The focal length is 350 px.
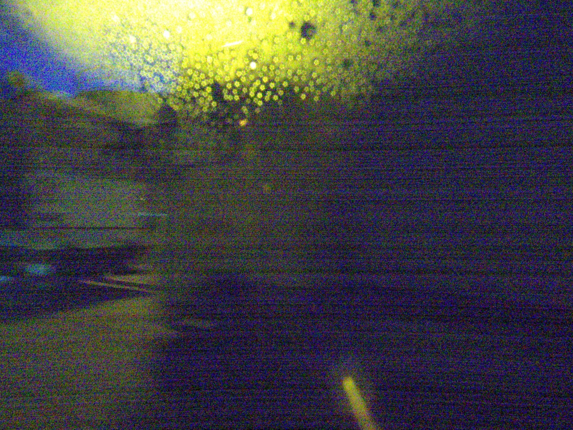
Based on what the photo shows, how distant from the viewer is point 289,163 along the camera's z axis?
3474mm

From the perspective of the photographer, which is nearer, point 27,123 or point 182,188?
point 182,188

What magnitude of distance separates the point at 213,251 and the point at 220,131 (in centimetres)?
131

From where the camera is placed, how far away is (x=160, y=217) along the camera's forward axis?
4.54m

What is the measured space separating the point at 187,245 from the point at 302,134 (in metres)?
1.95

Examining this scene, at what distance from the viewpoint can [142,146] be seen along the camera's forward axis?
426 centimetres

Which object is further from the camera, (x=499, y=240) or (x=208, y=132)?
(x=208, y=132)

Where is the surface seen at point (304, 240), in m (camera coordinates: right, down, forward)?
(0.17, 0.23, 3.39)

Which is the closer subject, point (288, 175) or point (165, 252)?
point (288, 175)

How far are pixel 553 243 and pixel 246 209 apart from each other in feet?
8.57

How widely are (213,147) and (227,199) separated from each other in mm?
589

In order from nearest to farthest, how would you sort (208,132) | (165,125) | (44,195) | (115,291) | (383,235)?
(383,235) → (208,132) → (165,125) → (44,195) → (115,291)

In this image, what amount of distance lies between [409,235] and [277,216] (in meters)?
1.27

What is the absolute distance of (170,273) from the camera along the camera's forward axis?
4.39m

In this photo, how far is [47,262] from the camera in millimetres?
6477

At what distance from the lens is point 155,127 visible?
4344mm

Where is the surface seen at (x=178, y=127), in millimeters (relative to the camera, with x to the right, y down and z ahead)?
(-1285, -996, 4164)

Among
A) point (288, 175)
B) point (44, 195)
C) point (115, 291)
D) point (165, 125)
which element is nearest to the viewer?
point (288, 175)

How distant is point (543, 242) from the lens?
7.41ft

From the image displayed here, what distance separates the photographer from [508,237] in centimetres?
240

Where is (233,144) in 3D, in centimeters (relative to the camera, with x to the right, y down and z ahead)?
(-58, -74, 384)

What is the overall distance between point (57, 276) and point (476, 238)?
7.35m

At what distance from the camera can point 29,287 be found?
8262 mm
